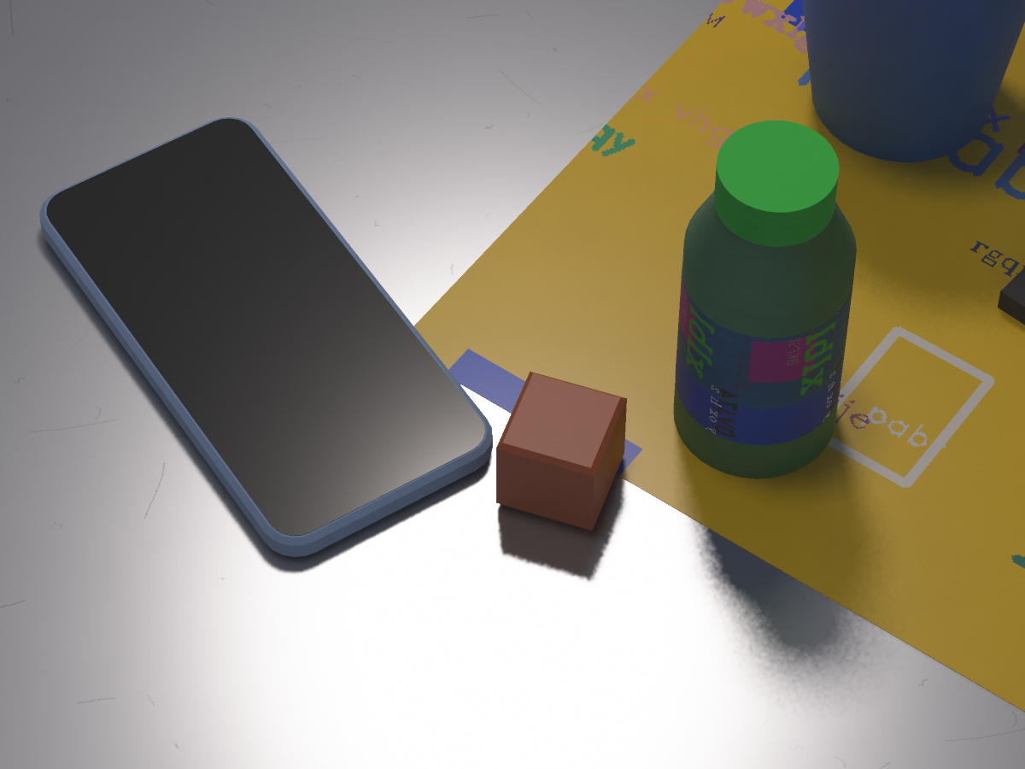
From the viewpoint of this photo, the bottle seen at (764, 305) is 86 cm away.
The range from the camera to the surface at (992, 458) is 92 cm.
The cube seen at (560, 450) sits 89 cm from the camera.
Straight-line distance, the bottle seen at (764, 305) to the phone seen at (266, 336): 15 cm.
